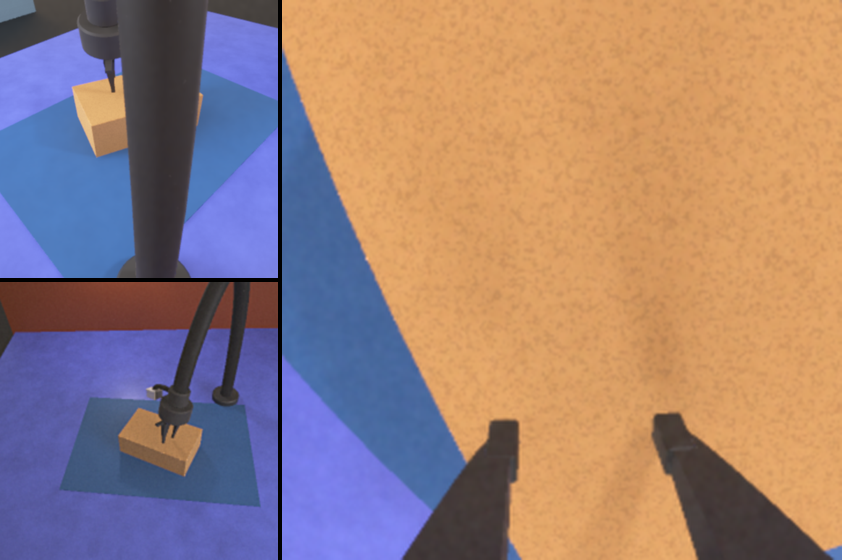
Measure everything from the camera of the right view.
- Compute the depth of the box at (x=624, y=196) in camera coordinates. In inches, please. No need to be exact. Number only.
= 4
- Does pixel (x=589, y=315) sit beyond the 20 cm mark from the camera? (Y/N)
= N
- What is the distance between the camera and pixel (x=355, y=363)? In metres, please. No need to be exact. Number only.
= 0.22
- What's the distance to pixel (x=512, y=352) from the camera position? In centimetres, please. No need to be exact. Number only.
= 13
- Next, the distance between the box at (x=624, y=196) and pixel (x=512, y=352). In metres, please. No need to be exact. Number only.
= 0.05
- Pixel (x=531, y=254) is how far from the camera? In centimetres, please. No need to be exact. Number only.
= 12
